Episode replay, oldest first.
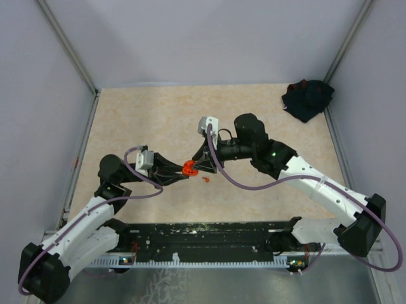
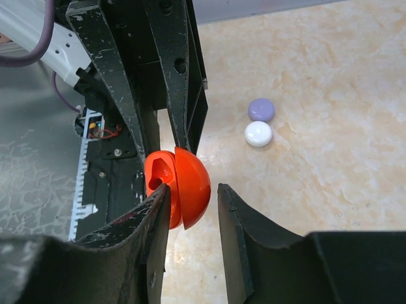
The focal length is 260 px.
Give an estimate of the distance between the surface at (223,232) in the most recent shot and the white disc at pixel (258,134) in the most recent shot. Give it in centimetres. 35.9 cm
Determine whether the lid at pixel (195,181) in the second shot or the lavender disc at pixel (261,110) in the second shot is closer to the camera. the lid
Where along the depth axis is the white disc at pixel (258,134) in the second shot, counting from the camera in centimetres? 45.0 cm
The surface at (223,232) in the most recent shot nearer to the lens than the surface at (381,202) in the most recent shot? yes
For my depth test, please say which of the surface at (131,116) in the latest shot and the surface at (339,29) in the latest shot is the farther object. the surface at (339,29) in the latest shot
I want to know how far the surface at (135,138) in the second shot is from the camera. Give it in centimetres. 16.9 cm
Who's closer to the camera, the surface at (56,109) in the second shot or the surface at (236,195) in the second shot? the surface at (236,195) in the second shot
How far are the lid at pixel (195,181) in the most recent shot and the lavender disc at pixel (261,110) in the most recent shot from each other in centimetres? 36.1 cm
